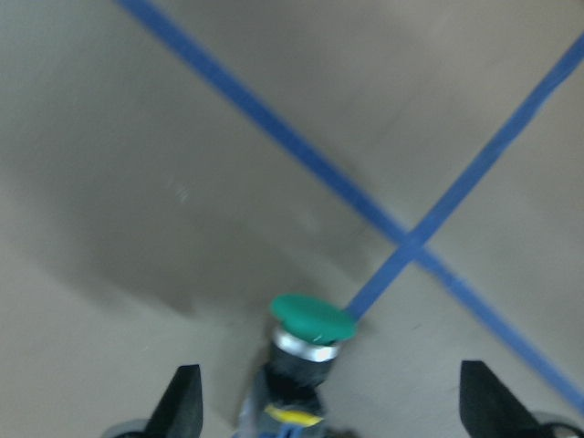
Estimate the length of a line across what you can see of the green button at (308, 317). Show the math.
Actual size ≈ 3.6 cm
Edge pixels: (273, 302), (350, 337)
Size in pixels = √((350 − 273)² + (337 − 302)²) = 85 px
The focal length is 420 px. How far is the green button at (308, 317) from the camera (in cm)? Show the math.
Depth = focal length × actual size / size in pixels = 420 × 3.6 / 85 = 17.8 cm
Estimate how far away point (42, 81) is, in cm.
17.8
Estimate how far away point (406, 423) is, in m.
0.227
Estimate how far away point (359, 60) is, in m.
0.199
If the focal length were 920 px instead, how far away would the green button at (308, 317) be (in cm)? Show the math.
Depth = focal length × actual size / size in pixels = 920 × 3.6 / 85 = 39.0 cm
